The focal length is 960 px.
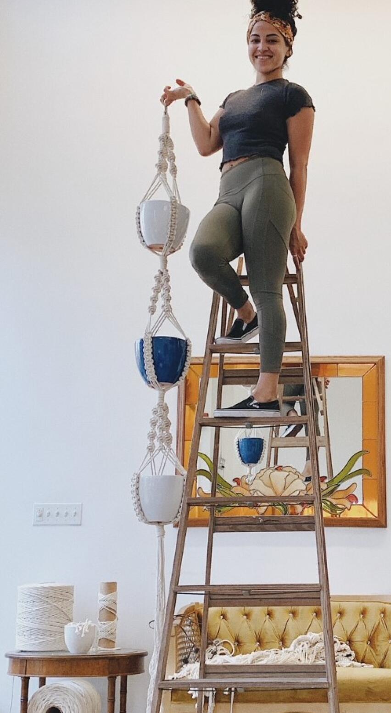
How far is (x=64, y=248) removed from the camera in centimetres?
513

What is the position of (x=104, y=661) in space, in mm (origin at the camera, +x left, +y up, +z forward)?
(398, -1334, 4141)

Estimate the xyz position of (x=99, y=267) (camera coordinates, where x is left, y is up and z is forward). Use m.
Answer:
(0.51, 0.47, 5.10)

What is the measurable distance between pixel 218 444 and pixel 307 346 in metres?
0.63

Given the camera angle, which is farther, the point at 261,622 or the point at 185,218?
the point at 261,622

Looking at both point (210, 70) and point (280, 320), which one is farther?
point (210, 70)

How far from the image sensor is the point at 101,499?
4.81 m

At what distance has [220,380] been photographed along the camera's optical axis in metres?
3.21

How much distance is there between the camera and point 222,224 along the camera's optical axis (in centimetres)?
281

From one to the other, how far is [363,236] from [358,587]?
180cm

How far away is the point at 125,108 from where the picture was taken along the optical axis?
5.27 m

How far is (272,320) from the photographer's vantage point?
2772 mm

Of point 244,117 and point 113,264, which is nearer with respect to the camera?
point 244,117

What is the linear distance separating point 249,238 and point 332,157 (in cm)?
250

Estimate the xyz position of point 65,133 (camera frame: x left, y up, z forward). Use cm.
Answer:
(71, 122, 526)

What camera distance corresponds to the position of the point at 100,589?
4491mm

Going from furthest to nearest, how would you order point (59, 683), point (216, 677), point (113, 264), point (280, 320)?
point (113, 264) → point (59, 683) → point (216, 677) → point (280, 320)

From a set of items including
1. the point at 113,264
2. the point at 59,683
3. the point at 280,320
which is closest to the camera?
the point at 280,320

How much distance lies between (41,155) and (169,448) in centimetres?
287

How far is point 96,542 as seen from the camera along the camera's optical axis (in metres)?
4.77

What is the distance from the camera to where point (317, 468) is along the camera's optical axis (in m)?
2.64

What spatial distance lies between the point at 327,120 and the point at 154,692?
352 centimetres

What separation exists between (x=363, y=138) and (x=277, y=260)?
259cm
